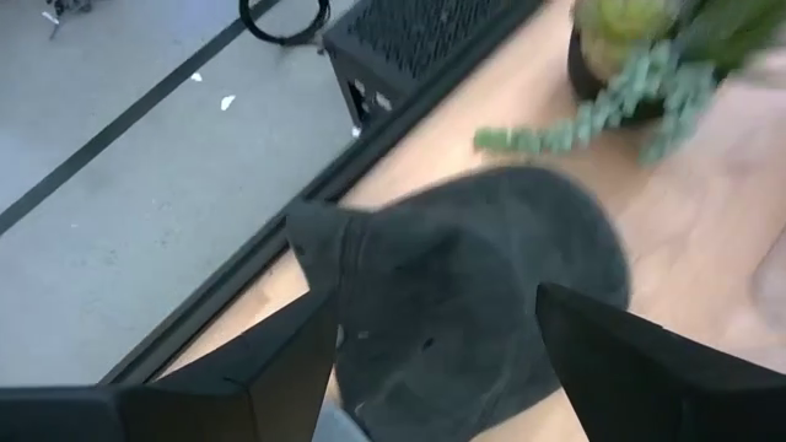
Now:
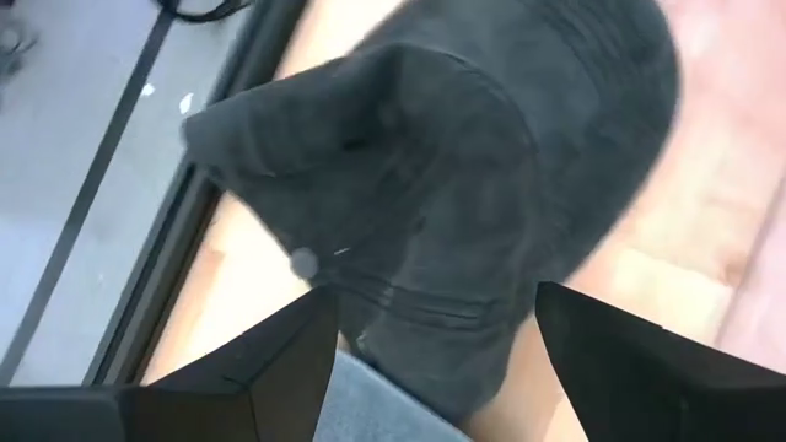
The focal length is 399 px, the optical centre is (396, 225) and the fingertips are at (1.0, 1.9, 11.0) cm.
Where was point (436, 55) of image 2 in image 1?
[482, 244]
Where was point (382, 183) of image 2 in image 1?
[409, 299]
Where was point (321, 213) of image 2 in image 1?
[357, 301]
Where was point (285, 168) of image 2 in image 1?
[350, 266]
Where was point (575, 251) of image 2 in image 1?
[527, 397]
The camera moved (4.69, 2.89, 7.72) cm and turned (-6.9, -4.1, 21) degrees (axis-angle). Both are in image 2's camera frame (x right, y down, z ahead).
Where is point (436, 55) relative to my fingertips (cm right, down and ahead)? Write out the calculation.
Match in image 1: (482, 244)
Lens distortion: small
With the camera's turn undone = (482, 244) rotated by (6.9, 4.1, -21) degrees = (505, 159)
Parallax in y = 159 − 55 = 104 px
Pixels from centre = 159 − 225 = -66 px
Depth = (focal length × move down − pixels from centre × move ahead) / parallax = (399 × 2.89 − (-66) × 7.72) / 104 = (1153.11 − (-509.52)) / 104 = 1662.63 / 104 = 16.0 cm
Right of the camera = (x − centre x) × depth / focal length = (436 − 396) × 16.0 / 399 = 1.6 cm
Down from the camera = (y − centre y) × depth / focal length = (55 − 225) × 16.0 / 399 = -6.8 cm
From the fingertips = (right, down, depth) − fingertips = (1.6, -6.8, 16.0) − (1.0, 1.9, 11.0) = (0.6, -8.7, 5.0) cm
Is that point where the fingertips would close? no
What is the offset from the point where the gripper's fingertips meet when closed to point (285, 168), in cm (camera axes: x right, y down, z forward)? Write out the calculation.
Match in image 1: (350, 266)
Lens distortion: small
With the camera's turn undone = (350, 266) rotated by (6.9, 4.1, -21) degrees = (387, 227)
Parallax in x = 387 − 285 = 102 px
Pixels from centre = 387 − 396 = -9 px
Depth = (focal length × move right − pixels from centre × move ahead) / parallax = (399 × 4.69 − (-9) × 7.72) / 102 = (1871.31 − (-69.48)) / 102 = 1940.79 / 102 = 19.0 cm
Right of the camera = (x − centre x) × depth / focal length = (285 − 396) × 19.0 / 399 = -5.3 cm
Down from the camera = (y − centre y) × depth / focal length = (168 − 225) × 19.0 / 399 = -2.7 cm
From the fingertips = (right, down, depth) − fingertips = (-5.3, -2.7, 19.0) − (1.0, 1.9, 11.0) = (-6.3, -4.6, 8.0) cm
Is that point where the fingertips would close? no
